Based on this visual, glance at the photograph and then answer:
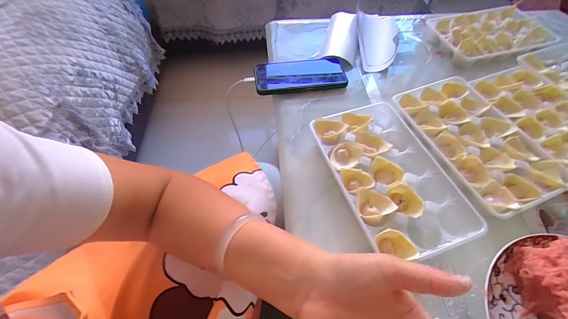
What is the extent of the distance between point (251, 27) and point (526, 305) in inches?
46.06

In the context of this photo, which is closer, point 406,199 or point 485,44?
point 406,199

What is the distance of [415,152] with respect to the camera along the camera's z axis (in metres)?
0.383

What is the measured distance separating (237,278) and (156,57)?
0.998m

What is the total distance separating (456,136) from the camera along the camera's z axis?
1.276 ft

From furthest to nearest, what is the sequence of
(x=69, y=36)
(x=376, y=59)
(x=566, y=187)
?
1. (x=69, y=36)
2. (x=376, y=59)
3. (x=566, y=187)

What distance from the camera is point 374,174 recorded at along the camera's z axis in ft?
1.223

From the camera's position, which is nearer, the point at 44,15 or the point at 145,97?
the point at 44,15

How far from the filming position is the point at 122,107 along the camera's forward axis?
77.3 centimetres

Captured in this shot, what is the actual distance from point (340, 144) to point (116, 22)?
79.8cm

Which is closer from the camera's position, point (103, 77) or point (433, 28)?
point (433, 28)

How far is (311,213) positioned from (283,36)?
0.390 meters

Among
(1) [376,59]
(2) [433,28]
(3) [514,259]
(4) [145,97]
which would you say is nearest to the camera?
(3) [514,259]

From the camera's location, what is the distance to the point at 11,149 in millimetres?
178

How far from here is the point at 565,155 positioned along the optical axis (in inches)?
15.07

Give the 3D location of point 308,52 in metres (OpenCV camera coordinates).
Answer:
(0.053, -0.233, 0.588)

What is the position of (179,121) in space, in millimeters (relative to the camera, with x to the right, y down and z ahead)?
(-515, -190, 1338)

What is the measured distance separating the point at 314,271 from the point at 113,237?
0.712 ft

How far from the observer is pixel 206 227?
0.269 metres

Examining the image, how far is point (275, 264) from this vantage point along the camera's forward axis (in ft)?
0.756

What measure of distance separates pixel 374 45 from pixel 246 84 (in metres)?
0.263

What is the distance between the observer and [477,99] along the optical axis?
0.442m

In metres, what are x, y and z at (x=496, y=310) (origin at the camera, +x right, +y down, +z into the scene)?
(0.219, 0.155, 0.279)
